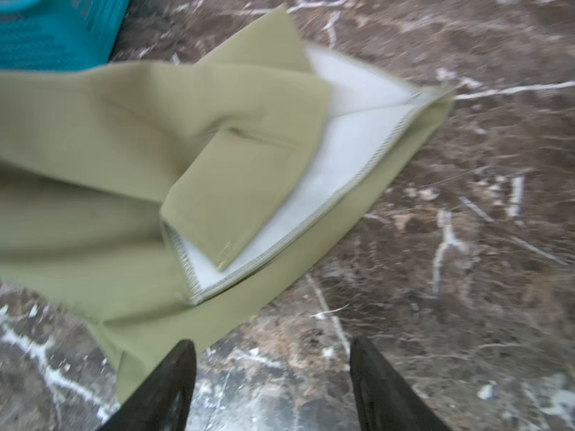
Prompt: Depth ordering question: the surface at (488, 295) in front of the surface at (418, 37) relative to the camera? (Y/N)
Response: Y.

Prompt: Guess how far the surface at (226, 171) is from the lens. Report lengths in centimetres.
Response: 20.1

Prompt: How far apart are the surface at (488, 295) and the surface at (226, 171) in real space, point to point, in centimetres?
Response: 23.3

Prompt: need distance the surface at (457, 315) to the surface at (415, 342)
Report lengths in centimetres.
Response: 3.9

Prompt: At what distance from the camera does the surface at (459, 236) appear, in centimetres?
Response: 21.9

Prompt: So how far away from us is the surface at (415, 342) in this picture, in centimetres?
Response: 19.8

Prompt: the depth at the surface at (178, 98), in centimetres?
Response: 20.0

